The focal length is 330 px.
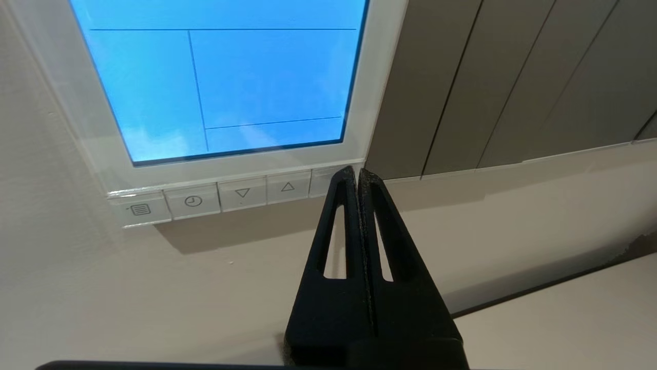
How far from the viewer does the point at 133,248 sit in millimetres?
142

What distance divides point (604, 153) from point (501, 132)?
136 mm

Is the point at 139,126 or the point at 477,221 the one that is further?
the point at 477,221

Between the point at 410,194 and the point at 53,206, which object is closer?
the point at 53,206

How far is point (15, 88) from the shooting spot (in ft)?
0.29

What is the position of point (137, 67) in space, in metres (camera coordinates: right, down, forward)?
(-0.046, -0.029, 0.079)

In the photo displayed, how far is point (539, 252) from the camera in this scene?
315 millimetres

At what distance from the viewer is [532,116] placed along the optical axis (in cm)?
14.5

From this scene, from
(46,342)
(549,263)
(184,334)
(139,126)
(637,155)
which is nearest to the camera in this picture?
(139,126)

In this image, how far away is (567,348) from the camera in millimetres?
280

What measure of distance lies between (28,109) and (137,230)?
0.195 feet

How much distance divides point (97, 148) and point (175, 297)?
0.11 meters

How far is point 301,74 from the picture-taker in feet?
0.31

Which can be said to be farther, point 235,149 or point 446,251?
point 446,251

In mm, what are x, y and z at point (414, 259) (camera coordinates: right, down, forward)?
(23, 19, 89)

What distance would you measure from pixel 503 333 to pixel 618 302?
13.8cm

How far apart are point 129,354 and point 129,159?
0.17 meters

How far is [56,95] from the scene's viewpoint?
0.08 metres

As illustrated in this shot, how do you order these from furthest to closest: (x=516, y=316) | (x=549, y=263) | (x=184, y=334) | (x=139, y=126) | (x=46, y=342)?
(x=549, y=263), (x=516, y=316), (x=184, y=334), (x=46, y=342), (x=139, y=126)

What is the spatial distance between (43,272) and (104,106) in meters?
0.10

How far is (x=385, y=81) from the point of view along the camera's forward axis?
0.10m

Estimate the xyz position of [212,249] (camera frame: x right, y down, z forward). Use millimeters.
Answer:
(-56, 29, 160)

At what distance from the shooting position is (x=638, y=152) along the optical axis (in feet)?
0.79
